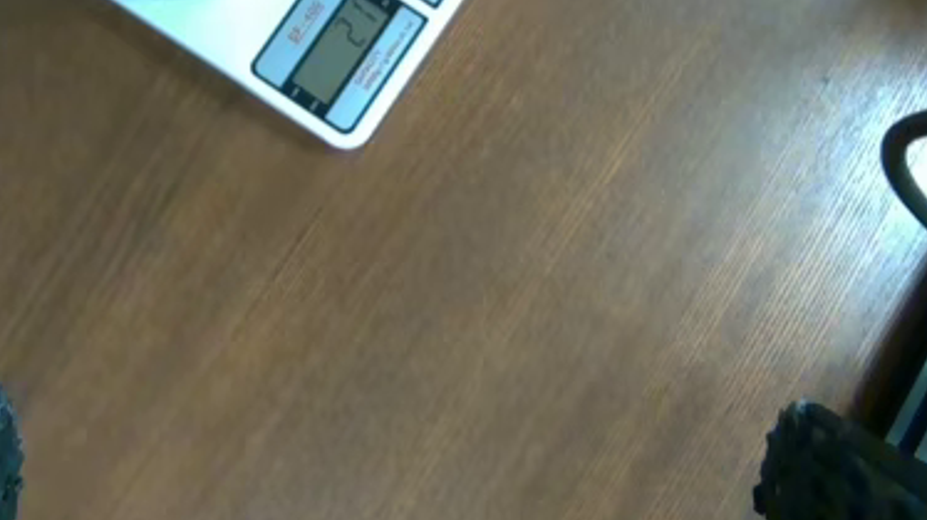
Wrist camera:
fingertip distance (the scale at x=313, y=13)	30.2 centimeters
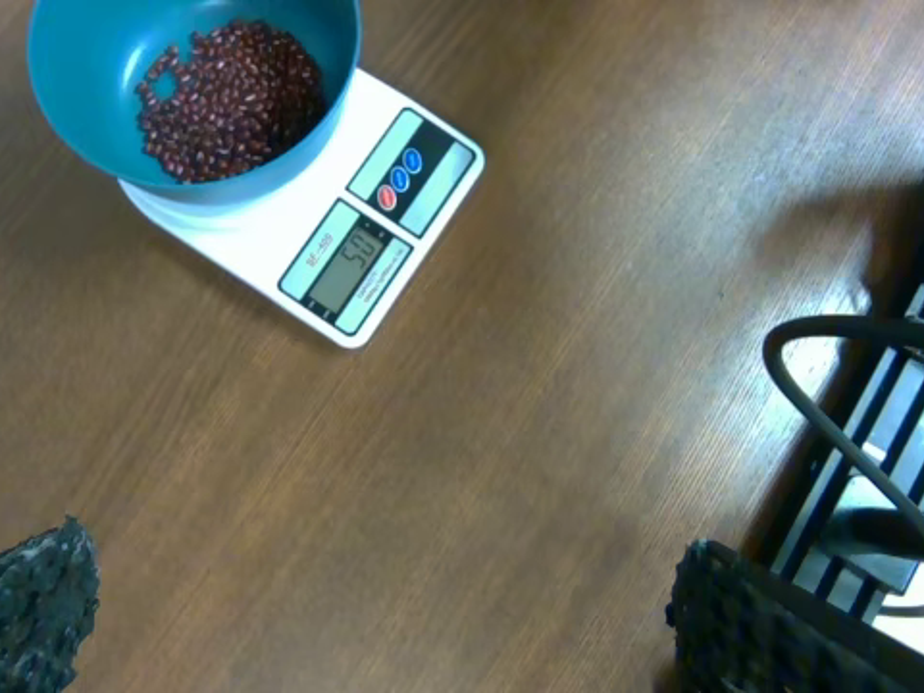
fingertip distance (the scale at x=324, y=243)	30.3 centimeters
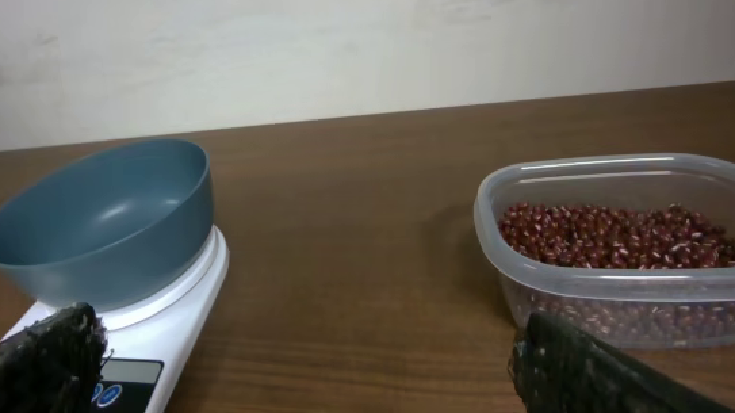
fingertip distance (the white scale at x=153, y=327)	25.6 centimeters
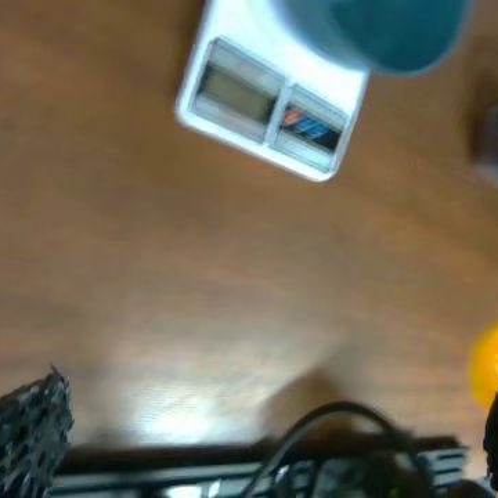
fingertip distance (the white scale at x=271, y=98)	30.0 centimeters
